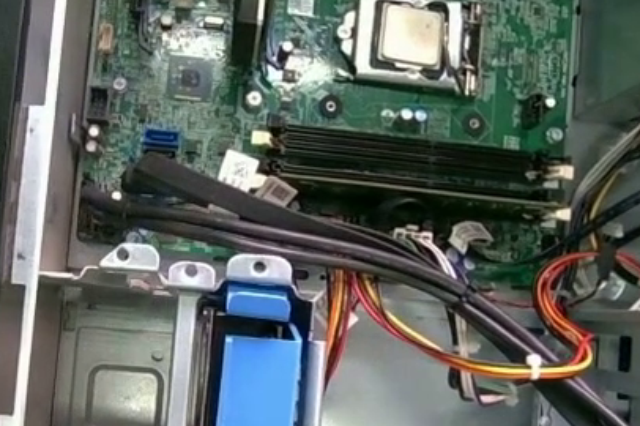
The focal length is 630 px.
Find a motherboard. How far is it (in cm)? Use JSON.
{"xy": [355, 57], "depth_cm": 31.1}
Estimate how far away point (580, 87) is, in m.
0.33
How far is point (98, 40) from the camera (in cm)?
30.5
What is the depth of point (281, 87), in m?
0.31
